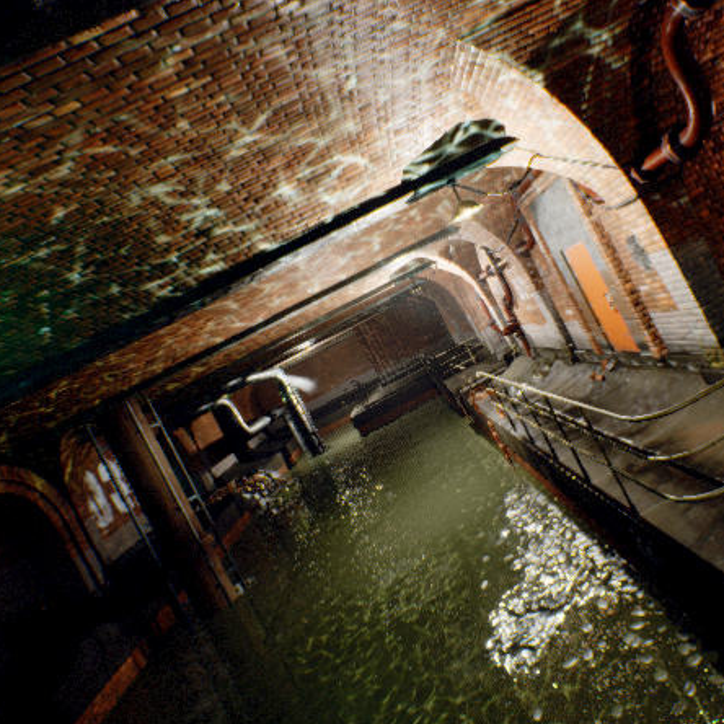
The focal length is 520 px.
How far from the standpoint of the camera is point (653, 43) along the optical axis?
4869 millimetres

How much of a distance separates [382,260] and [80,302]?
21.9ft

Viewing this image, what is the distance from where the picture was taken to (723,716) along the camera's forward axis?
19.8 ft

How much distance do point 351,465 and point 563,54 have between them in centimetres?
3637

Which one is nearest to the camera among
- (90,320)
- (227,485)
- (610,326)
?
(90,320)

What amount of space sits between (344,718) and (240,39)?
620 inches

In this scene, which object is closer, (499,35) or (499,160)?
(499,35)

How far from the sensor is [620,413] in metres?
7.80

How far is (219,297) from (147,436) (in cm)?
851

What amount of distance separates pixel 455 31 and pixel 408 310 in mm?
27190

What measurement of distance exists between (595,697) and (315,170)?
1045 cm

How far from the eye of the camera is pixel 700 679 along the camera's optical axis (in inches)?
243

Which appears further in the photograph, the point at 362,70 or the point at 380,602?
the point at 380,602

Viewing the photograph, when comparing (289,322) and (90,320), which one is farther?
(289,322)

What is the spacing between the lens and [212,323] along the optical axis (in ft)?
34.1

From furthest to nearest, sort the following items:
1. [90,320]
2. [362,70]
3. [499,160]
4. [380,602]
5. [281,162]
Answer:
[380,602]
[499,160]
[90,320]
[281,162]
[362,70]

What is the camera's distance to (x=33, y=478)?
632 inches

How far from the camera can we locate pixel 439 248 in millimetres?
14924

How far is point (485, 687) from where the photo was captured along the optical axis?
12249 mm

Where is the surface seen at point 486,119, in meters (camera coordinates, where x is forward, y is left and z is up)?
(5.65, -1.44, 2.79)

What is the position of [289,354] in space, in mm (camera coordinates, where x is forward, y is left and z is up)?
(26441, 3431, 490)

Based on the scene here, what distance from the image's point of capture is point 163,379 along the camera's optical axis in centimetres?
1163

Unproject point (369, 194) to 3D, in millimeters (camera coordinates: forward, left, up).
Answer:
(6091, -109, 2006)
